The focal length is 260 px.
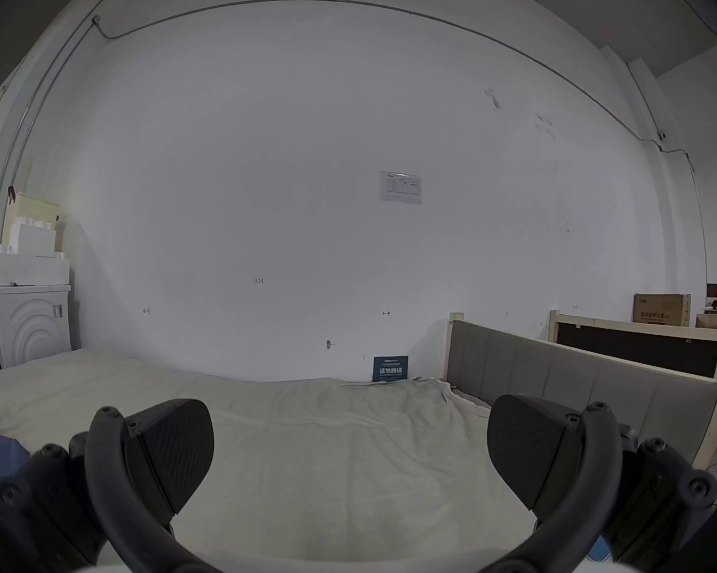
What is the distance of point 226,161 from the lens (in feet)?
3.638

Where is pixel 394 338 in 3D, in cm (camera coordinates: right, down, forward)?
(17.9, 25.5, 125.4)

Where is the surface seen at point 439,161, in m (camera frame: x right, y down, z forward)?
(0.456, -0.690, 1.280)

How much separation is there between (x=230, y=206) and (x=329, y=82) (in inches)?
35.88

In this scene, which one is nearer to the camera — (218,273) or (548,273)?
(218,273)

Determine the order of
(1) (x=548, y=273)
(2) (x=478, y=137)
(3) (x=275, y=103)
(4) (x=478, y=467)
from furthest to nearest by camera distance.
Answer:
(1) (x=548, y=273)
(2) (x=478, y=137)
(3) (x=275, y=103)
(4) (x=478, y=467)

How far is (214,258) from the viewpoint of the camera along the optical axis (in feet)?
3.662

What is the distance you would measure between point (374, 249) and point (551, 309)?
4.174 ft

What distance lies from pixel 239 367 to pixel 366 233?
900 millimetres

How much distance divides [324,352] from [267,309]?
13.26 inches

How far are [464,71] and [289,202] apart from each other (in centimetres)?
158.1

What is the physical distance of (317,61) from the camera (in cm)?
115.8

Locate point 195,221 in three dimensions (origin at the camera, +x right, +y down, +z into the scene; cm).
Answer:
(-81.2, -31.7, 109.6)

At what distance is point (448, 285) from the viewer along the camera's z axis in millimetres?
1294

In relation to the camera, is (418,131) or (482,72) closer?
(418,131)

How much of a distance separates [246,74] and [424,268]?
5.060 ft

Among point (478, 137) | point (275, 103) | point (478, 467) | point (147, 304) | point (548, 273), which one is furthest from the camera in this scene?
point (548, 273)

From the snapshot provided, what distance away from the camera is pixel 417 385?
112.1 cm

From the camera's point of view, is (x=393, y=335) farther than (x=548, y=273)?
No

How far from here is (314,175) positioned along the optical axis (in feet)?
3.877

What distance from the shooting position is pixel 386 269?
48.96 inches

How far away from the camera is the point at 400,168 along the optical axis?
1.246 m

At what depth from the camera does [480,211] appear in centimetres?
132.2
